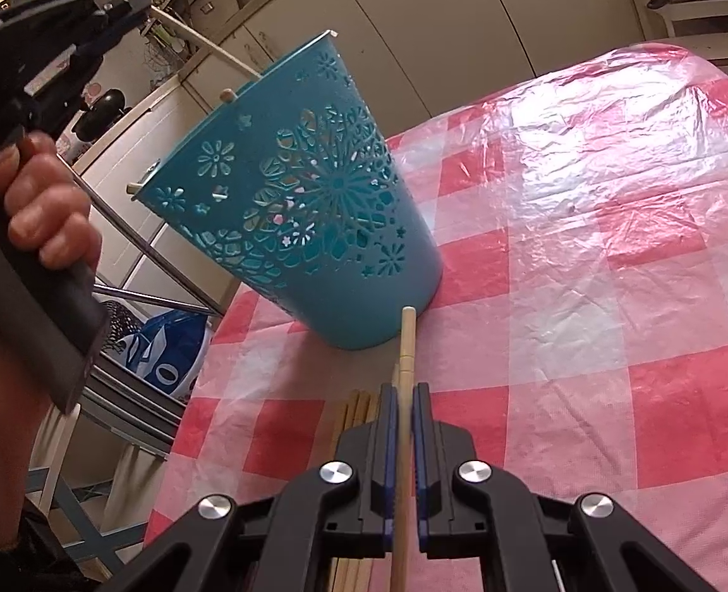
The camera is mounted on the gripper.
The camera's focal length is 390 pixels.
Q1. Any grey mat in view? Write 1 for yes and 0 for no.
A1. 0

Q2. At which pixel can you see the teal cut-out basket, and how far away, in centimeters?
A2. [304, 219], 17cm

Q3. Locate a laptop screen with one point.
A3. laptop screen not visible

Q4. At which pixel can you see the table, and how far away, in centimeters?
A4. [690, 269], 14cm

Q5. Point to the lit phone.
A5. not in this picture

